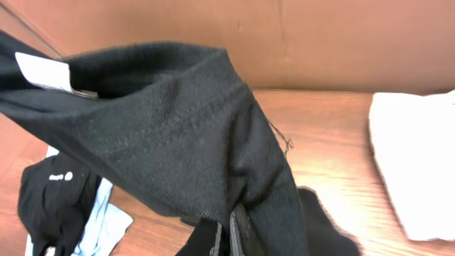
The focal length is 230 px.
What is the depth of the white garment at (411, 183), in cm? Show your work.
Actual span ≈ 28.1 cm
Endpoints: (411, 94), (411, 239)
Span in the image = 239 − 94 = 145 px
Distance from the camera = focal length × actual span / span in the image = 230 × 28.1 / 145 = 44.6 cm
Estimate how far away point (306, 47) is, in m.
0.55
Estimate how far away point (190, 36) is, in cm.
61.2
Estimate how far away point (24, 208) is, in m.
0.69
